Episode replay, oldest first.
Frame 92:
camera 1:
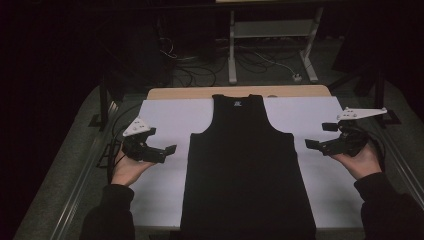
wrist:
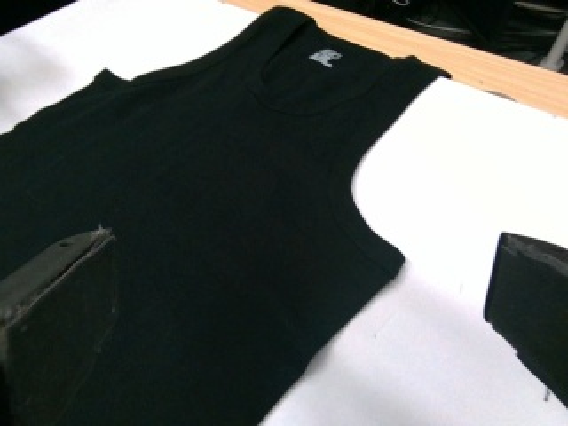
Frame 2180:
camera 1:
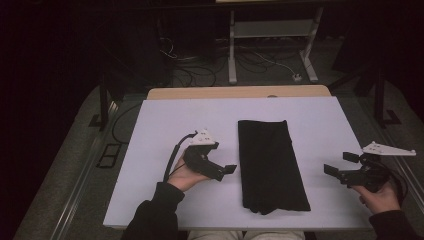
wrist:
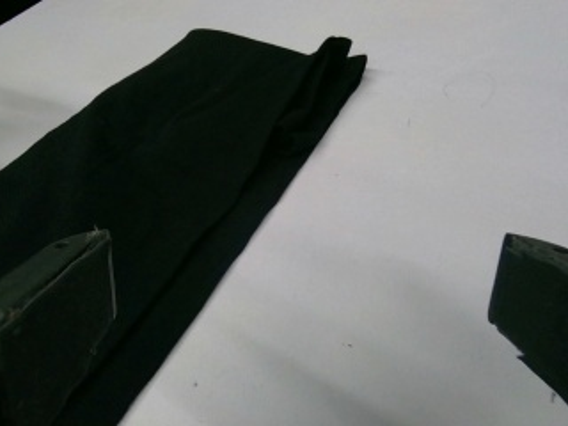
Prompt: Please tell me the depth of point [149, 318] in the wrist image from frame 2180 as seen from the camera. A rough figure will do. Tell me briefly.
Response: Roughly 18 cm.

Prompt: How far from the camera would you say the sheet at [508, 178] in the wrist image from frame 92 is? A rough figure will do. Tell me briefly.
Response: Approximately 28 cm.

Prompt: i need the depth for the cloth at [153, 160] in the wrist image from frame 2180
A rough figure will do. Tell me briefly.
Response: The cloth at [153, 160] in the wrist image from frame 2180 sits about 26 cm away.

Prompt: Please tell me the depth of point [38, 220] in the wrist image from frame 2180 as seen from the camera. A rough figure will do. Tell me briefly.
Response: Approximately 24 cm.

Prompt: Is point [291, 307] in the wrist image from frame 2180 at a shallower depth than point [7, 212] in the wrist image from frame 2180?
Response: yes

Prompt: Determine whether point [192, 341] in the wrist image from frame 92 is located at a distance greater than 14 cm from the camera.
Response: yes

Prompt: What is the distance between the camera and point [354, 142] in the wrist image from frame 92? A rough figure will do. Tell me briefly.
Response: Depth: 31 cm.

